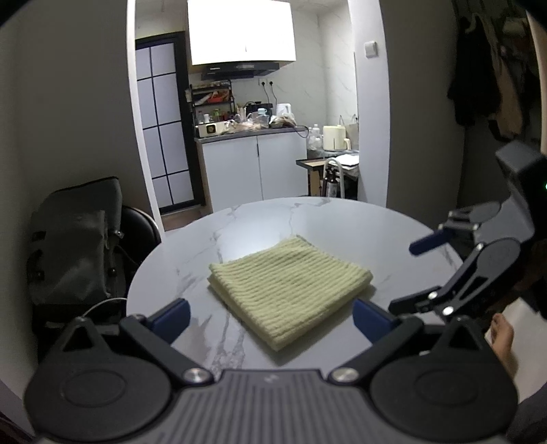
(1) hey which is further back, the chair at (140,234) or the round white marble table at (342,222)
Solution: The chair
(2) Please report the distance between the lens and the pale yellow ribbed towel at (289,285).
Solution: 0.33m
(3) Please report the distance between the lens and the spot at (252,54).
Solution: 1.84m
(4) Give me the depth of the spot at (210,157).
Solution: 2.04m
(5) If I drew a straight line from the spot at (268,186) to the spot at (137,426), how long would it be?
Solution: 2.39m
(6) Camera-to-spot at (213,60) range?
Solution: 1.76m
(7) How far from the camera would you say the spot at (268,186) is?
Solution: 2.37m
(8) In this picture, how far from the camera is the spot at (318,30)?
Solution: 2.22m
